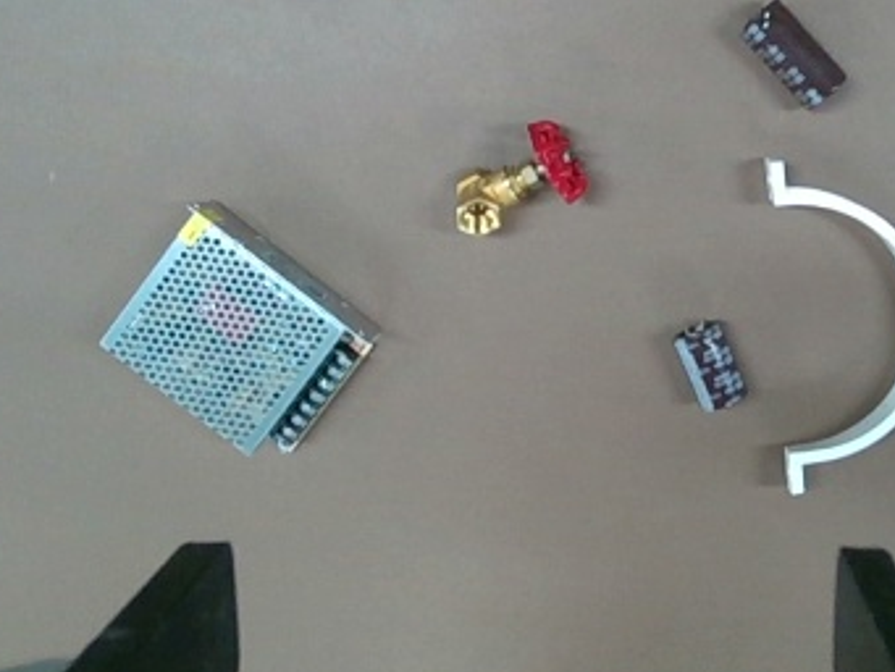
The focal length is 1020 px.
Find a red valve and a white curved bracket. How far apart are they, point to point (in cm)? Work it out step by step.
Red valve: pixel (565, 169), depth ≈ 56.4 cm
White curved bracket: pixel (872, 429), depth ≈ 59.7 cm
Offset across the image ≈ 23.4 cm
Depth offset = 59.7 − 56.4 = 3.3 cm
Total distance = √(offset across the image² + depth offset²) = √(23.4² + 3.3²) = 23.6 cm
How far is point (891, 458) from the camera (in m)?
0.621
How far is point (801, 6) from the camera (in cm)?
59.4
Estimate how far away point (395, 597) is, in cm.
63.5
